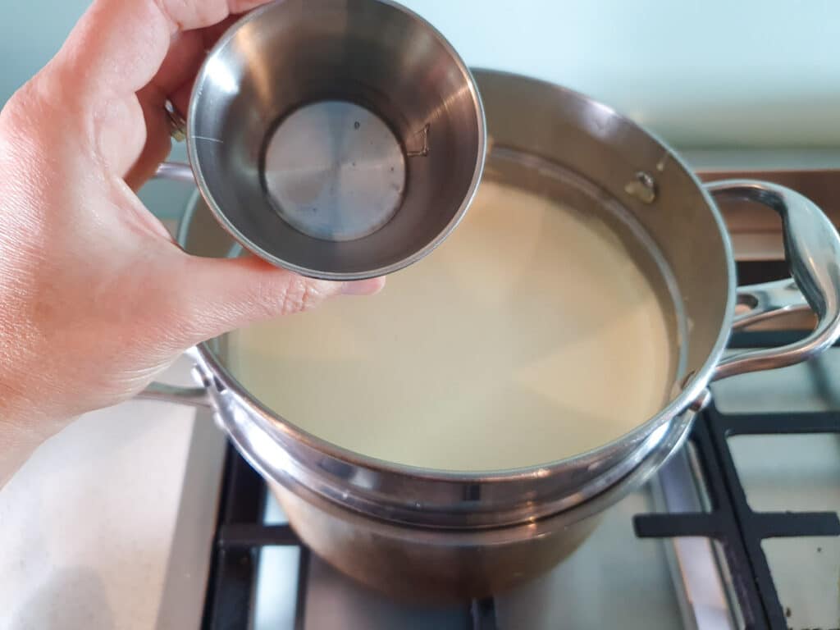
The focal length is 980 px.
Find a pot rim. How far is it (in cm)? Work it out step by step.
Position in the image: (526, 471)
Edges: (266, 429), (732, 290)
Apparent span = √((732 − 266)² + (429 − 290)²) = 486 px
Actual span ≈ 21.0 cm
Distance from the camera = focal length × actual span / apparent span = 980 × 21.0 / 486 = 42.3 cm
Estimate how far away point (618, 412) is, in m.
0.573
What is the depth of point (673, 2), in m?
0.567
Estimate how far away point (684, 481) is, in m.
0.563
